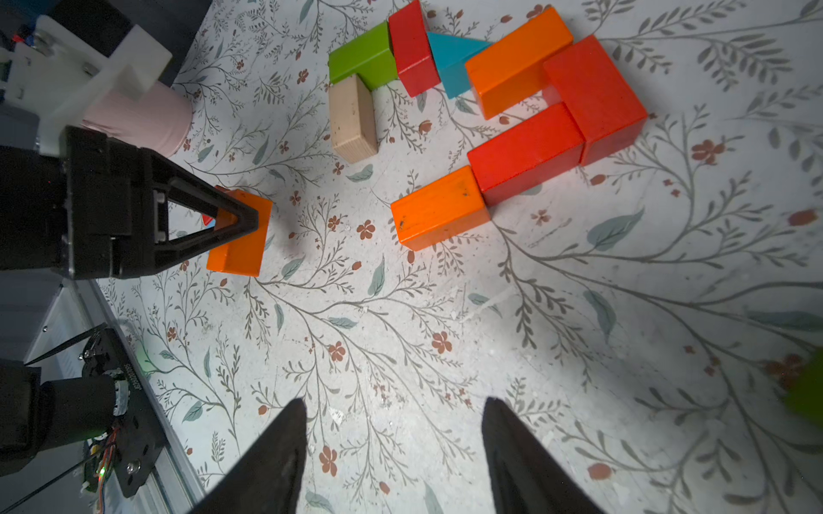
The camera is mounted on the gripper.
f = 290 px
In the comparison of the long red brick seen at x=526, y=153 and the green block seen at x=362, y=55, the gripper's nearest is the long red brick.
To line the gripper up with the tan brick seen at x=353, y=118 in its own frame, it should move 1.5 inches to the left and 2.9 inches up.
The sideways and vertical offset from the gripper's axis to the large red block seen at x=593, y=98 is 4.2 inches to the right and 3.4 inches up.
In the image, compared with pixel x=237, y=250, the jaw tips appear lower.
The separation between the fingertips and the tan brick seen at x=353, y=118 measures 8.3 inches.
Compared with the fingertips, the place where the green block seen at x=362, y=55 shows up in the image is higher.
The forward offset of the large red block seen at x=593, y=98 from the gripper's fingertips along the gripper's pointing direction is 4.6 inches.
